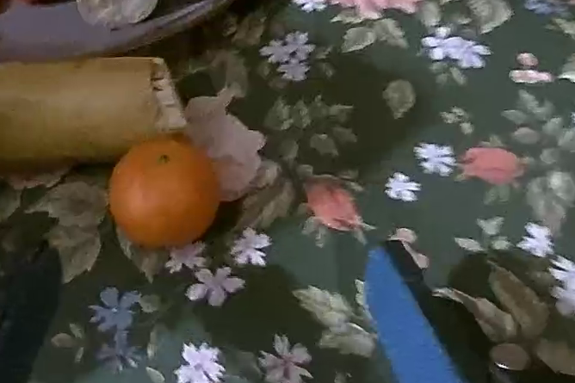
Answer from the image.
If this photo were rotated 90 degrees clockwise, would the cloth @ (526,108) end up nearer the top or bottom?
bottom

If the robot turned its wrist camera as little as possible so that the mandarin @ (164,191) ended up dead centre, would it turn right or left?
left

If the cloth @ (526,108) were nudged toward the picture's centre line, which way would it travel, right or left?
left

